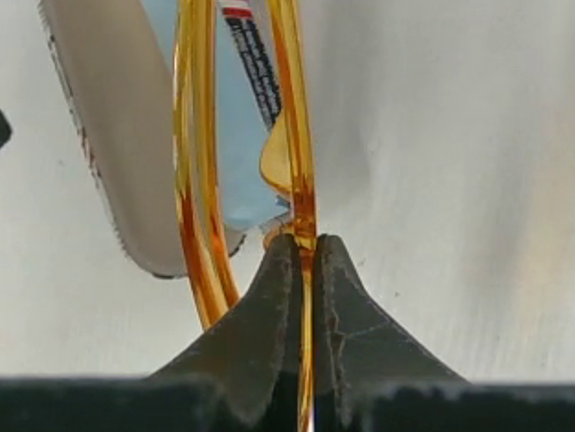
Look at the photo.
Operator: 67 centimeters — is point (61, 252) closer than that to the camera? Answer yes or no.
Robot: yes
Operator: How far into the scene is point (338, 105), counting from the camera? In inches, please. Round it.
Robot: 13 inches
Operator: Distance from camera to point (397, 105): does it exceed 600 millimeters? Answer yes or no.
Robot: no
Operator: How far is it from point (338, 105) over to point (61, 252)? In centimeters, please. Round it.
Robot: 16 centimeters
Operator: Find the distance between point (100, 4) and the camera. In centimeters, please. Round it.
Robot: 33 centimeters
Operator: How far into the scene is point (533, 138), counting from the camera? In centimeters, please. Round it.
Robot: 29 centimeters
